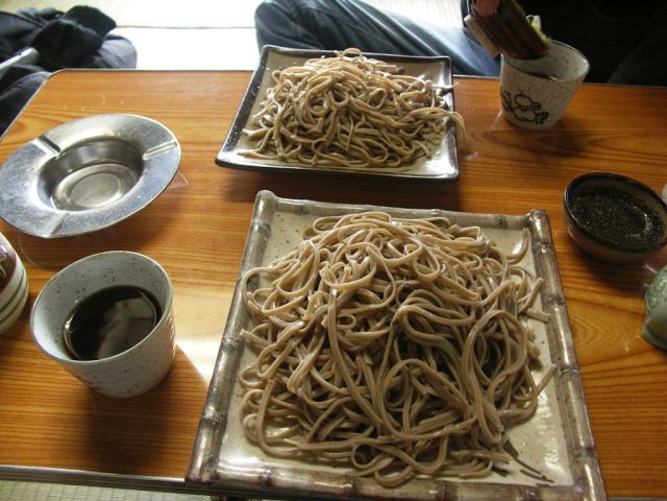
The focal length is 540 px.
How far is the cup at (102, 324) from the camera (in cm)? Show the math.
Edge pixels: (112, 250), (112, 397)
Actual span ≈ 9.5 cm
Span in the image = 397 − 250 = 147 px
Distance from the camera = focal length × actual span ÷ span in the image = 540 × 9.5 ÷ 147 = 34.9 cm
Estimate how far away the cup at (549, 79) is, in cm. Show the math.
Edge pixels: (548, 39), (548, 128)
Actual span ≈ 8.9 cm
Span in the image = 128 − 39 = 89 px
Distance from the camera = focal length × actual span ÷ span in the image = 540 × 8.9 ÷ 89 = 54.0 cm
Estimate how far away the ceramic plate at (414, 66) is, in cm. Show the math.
Edge pixels: (216, 153), (459, 167)
Actual span ≈ 24.2 cm
Span in the image = √((459 − 216)² + (167 − 153)²) = 243 px
Distance from the camera = focal length × actual span ÷ span in the image = 540 × 24.2 ÷ 243 = 53.8 cm
